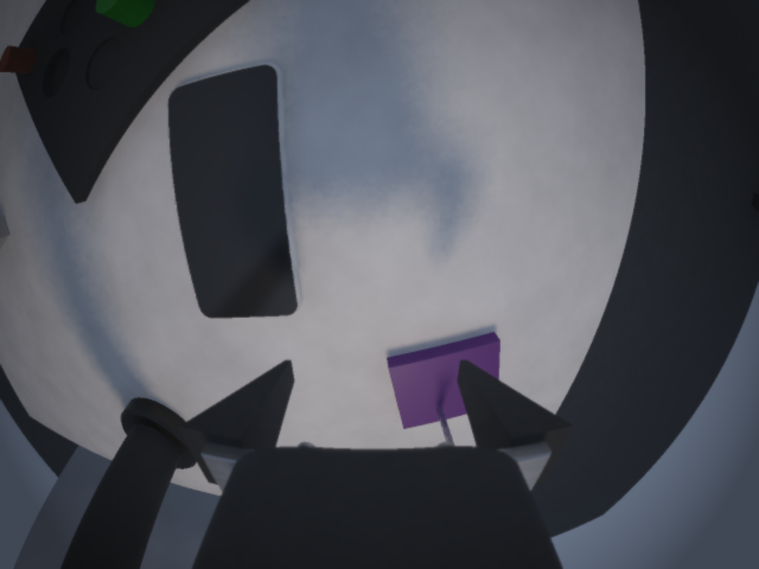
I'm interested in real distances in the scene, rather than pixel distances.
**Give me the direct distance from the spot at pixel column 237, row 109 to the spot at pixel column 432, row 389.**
21.1 cm.

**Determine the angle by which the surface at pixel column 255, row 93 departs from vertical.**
90 degrees.

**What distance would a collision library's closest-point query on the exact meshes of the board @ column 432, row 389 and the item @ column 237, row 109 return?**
6.7 cm.

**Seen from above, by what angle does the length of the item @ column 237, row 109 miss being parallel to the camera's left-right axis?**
88 degrees.

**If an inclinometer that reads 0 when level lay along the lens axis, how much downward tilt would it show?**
67 degrees.

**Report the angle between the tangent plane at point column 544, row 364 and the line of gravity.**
90 degrees.

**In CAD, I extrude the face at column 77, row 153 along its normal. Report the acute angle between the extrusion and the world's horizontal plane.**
90 degrees.

